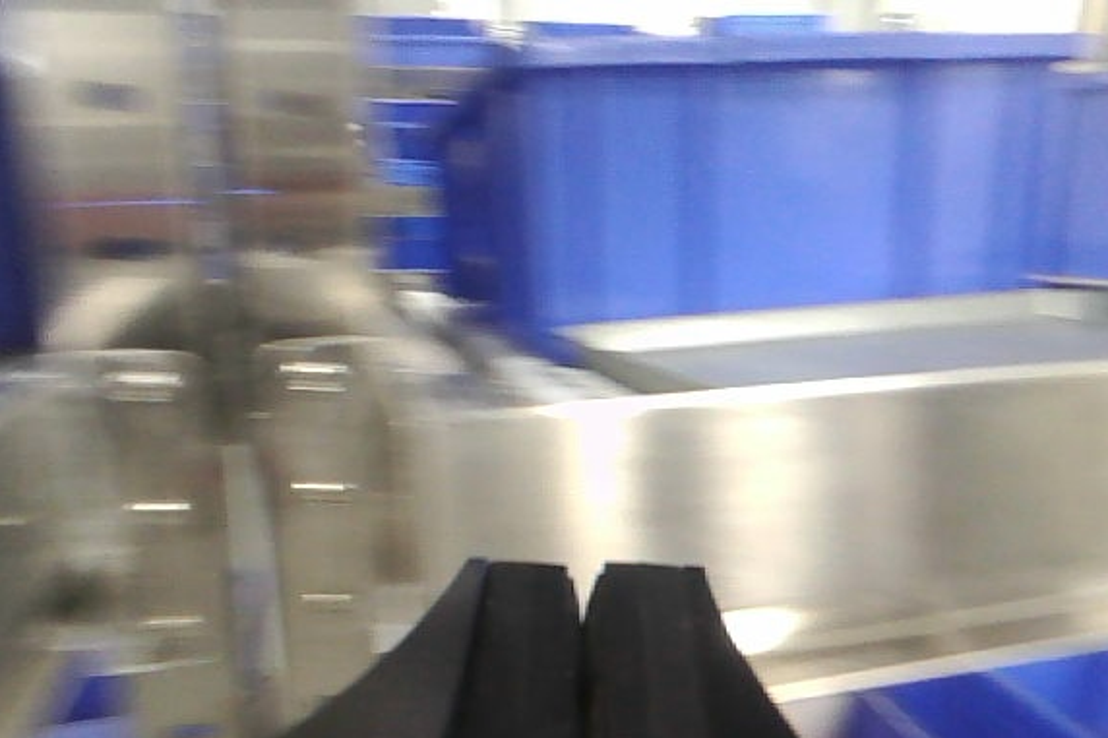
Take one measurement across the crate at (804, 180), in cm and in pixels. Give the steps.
Real size ~ 39.8 cm
Opposite edges: (448, 205), (1036, 165)
Size in pixels = sqrt((1036 - 448)**2 + (205 - 165)**2) = 589 px
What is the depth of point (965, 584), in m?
0.33
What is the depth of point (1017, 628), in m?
0.33
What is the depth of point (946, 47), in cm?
53.5
